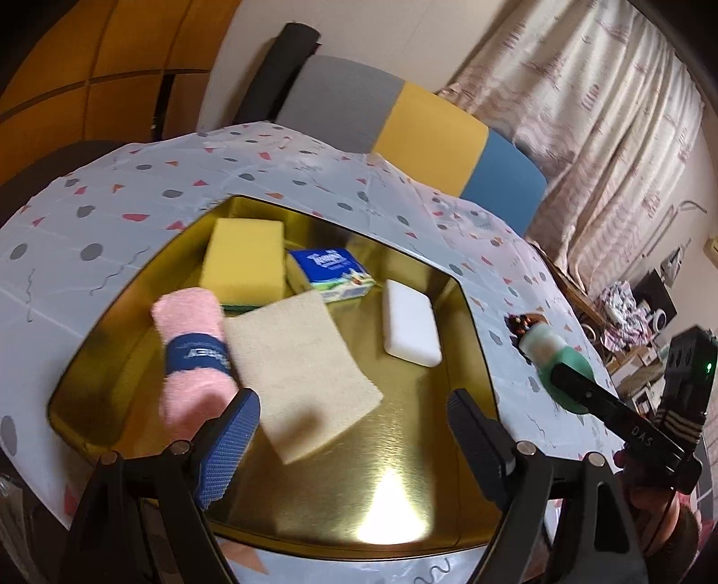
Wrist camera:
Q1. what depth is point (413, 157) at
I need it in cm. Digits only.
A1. 87.4

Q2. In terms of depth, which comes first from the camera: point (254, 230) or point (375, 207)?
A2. point (254, 230)

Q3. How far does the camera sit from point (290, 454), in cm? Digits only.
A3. 15.4

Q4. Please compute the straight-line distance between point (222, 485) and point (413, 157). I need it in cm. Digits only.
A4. 105.3

